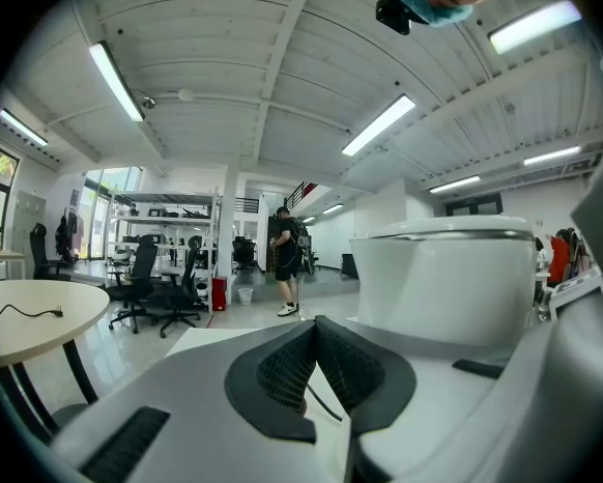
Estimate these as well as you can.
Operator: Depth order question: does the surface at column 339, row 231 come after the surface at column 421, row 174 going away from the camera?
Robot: Yes.
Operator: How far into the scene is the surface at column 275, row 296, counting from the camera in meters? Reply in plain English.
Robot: The surface at column 275, row 296 sits about 2.92 meters away.
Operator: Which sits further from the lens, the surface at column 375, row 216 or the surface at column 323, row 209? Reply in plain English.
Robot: I think the surface at column 323, row 209.
